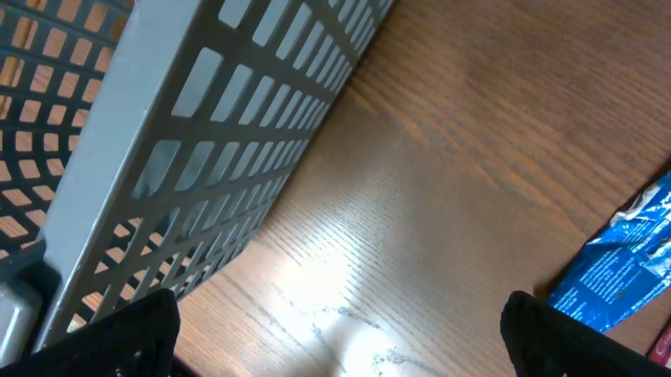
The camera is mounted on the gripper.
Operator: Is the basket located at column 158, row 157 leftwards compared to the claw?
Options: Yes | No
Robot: Yes
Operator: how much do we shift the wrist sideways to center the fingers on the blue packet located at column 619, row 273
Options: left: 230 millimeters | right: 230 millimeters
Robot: right: 230 millimeters
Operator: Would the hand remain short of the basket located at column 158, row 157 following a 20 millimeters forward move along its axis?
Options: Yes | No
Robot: Yes
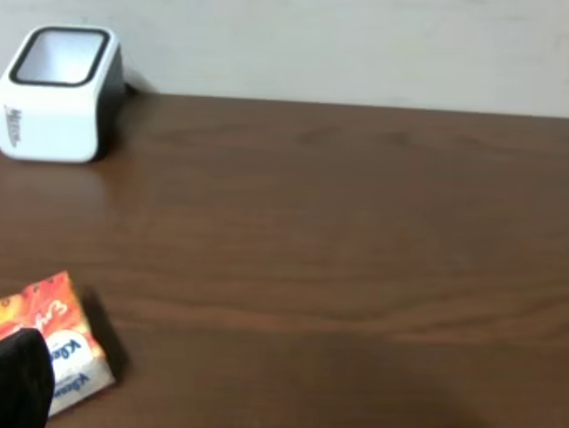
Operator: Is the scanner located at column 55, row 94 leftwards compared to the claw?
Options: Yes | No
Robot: Yes
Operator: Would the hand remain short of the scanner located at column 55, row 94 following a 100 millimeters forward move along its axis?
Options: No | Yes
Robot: Yes
